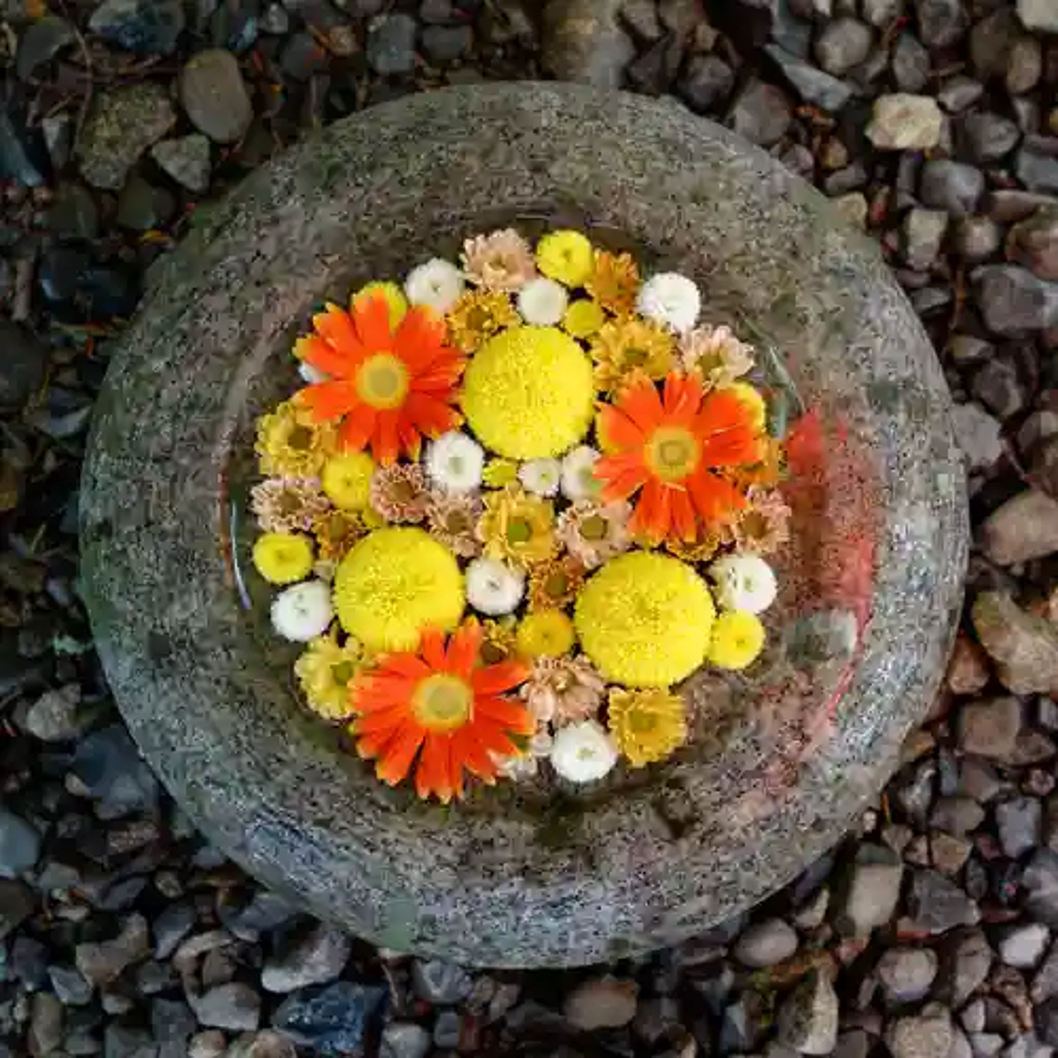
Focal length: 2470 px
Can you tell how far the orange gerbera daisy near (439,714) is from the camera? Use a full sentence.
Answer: The picture puts the orange gerbera daisy near (439,714) at a depth of 110.6 centimetres.
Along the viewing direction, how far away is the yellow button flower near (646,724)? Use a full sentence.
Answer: By my estimate, the yellow button flower near (646,724) is 112.1 centimetres from the camera.
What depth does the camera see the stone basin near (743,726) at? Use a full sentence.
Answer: From where the picture was taken, the stone basin near (743,726) is about 115.4 centimetres away.
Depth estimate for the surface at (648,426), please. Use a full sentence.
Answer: The distance between the lens and the surface at (648,426) is 109.5 centimetres.
